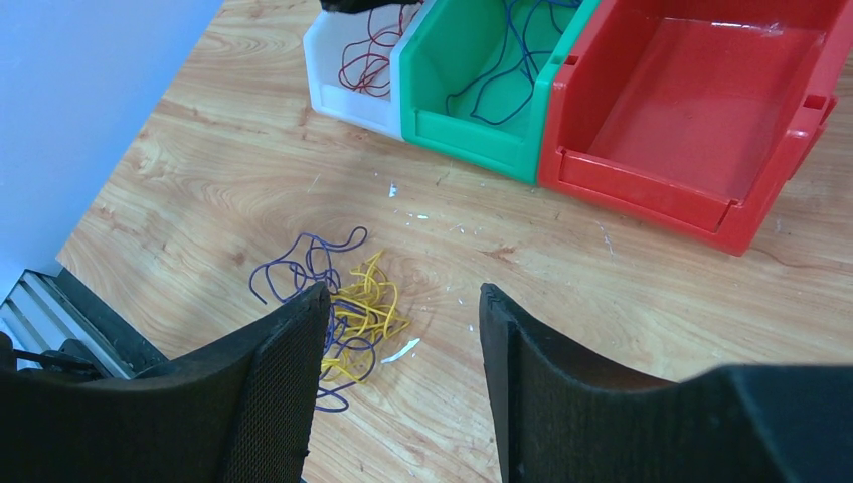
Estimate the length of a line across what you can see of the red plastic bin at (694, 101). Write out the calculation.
True span ≈ 12.4 cm
Edge pixels: (574, 48), (818, 136)
Span in pixels = √((818 - 574)² + (136 - 48)²) = 259 px
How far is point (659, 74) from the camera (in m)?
0.304
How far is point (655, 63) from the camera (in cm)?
30.9
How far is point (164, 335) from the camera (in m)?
0.431
